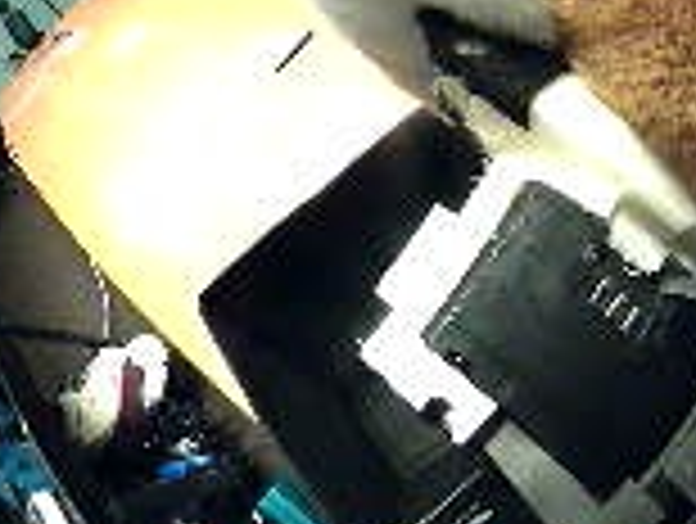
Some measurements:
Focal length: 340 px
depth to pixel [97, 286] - 1799 millimetres
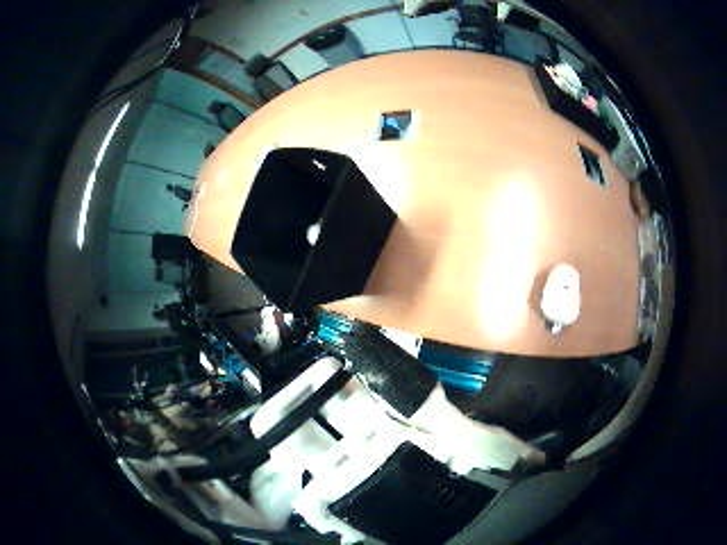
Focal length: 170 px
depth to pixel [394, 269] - 488 millimetres
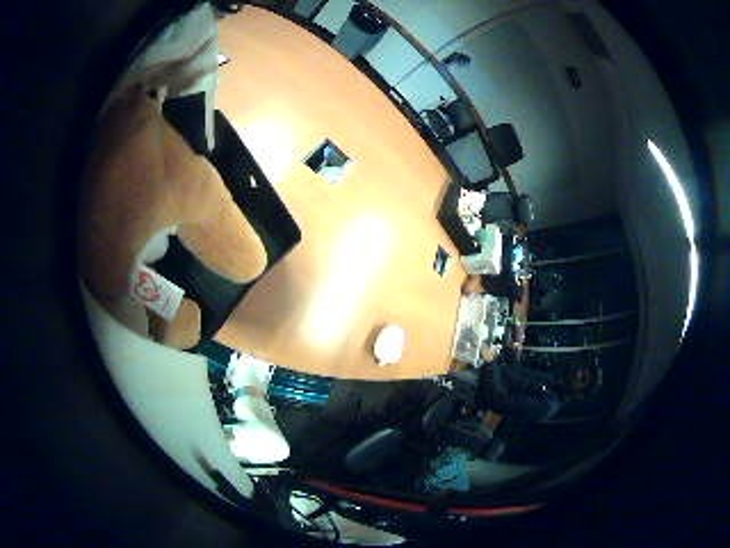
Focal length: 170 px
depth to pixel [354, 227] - 634 millimetres
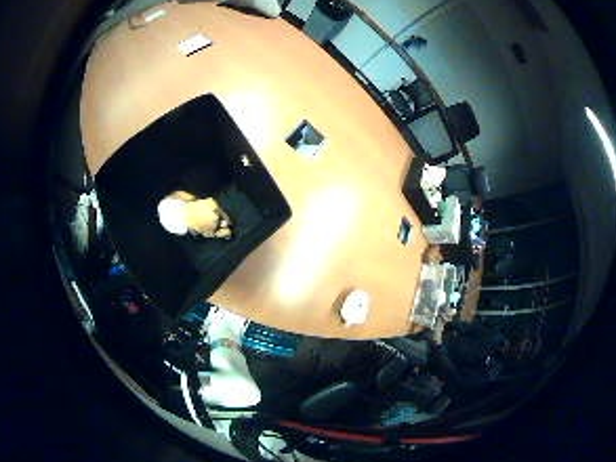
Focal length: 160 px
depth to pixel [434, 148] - 2012 millimetres
